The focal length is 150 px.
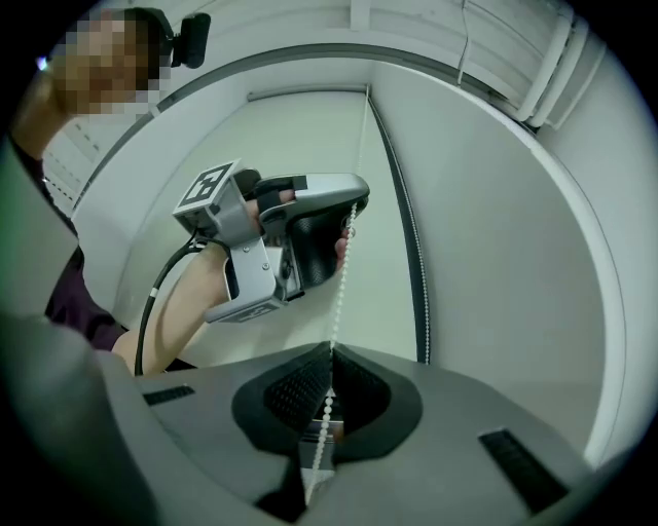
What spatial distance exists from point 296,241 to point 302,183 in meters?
0.057

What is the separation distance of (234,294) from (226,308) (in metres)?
0.015

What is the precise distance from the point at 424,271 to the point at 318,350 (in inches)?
10.84

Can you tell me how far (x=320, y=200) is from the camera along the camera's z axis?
13.6 centimetres

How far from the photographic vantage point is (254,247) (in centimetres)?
11.8

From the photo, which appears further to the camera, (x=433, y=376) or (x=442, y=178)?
(x=442, y=178)

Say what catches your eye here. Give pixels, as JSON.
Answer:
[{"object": "bead chain", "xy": [339, 305]}]

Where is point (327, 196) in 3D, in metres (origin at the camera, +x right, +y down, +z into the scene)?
(-0.003, -0.060, 0.135)

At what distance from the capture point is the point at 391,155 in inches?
16.38

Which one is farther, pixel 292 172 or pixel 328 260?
pixel 292 172

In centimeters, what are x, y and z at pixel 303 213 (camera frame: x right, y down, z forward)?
(-2.5, -4.6, 14.0)

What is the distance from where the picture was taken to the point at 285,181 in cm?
13.1

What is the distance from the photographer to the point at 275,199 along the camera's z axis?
13.0 cm

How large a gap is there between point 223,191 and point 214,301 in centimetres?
10.2

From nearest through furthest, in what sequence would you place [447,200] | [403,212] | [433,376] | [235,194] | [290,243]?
[433,376]
[235,194]
[290,243]
[447,200]
[403,212]

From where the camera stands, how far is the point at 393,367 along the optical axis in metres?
0.065

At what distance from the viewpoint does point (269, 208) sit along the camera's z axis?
0.420 feet

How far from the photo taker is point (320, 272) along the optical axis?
0.521ft
